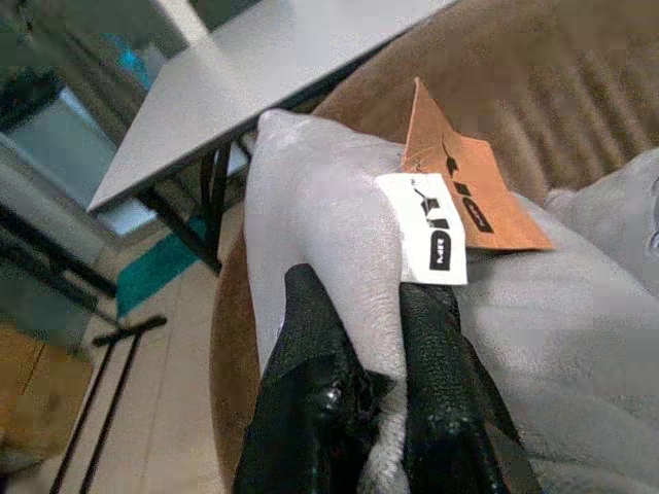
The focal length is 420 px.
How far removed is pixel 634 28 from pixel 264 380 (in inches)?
20.65

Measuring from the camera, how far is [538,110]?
1.467ft

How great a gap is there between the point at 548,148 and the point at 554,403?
439mm

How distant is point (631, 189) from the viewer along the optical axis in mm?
362

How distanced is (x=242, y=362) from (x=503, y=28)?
1.435 feet

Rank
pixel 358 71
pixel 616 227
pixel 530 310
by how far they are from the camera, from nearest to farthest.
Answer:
pixel 530 310 < pixel 616 227 < pixel 358 71

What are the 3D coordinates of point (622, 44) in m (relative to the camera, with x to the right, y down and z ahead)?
(0.291, -0.198, 0.422)

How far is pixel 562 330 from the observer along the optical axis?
0.097 metres

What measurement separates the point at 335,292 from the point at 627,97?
1.636ft

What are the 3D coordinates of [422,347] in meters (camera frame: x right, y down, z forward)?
(0.013, 0.015, 0.062)

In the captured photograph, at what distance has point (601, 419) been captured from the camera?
0.078 meters

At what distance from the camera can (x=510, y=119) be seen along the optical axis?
450mm

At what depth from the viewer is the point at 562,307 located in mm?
103

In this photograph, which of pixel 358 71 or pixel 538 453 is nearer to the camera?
pixel 538 453

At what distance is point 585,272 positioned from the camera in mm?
116

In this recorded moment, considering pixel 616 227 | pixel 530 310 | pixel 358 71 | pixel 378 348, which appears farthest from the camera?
pixel 358 71

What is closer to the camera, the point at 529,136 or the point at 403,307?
the point at 403,307

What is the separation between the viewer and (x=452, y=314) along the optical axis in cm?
6.9

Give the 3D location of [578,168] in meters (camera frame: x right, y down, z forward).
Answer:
(0.267, -0.080, 0.454)

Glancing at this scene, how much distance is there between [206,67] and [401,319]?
3.167ft

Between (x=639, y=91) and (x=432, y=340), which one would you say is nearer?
(x=432, y=340)

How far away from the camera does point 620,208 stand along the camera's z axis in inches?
14.14

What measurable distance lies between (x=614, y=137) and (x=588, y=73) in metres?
0.072
